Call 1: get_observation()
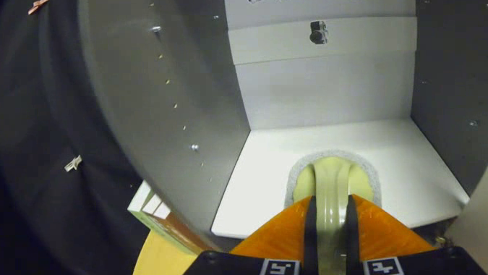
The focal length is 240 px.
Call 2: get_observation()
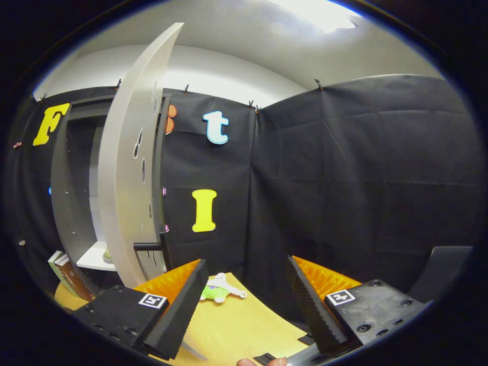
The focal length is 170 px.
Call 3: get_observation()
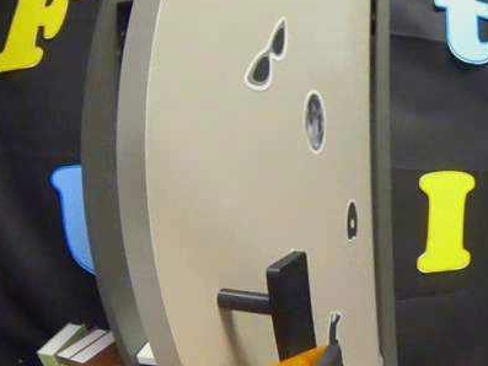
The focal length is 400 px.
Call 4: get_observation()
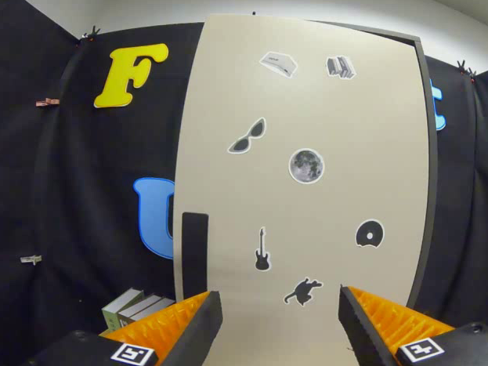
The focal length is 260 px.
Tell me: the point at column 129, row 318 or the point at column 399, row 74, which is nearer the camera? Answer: the point at column 399, row 74
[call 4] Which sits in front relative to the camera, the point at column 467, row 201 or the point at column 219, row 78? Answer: the point at column 219, row 78
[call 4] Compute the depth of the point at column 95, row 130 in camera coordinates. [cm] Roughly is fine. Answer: about 79 centimetres
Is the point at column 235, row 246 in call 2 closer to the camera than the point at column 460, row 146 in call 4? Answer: no
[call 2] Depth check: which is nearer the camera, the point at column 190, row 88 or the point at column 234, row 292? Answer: the point at column 234, row 292
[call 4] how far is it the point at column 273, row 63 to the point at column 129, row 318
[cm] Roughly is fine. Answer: about 61 centimetres
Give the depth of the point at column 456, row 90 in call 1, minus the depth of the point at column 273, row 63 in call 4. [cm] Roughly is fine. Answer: -11 centimetres
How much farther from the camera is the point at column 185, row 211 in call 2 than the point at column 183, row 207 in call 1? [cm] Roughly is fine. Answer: 80 centimetres
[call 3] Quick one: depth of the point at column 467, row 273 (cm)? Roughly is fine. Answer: about 105 centimetres
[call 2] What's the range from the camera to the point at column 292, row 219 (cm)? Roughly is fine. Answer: about 98 centimetres
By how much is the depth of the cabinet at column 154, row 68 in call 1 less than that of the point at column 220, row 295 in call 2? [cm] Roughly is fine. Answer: 38 centimetres
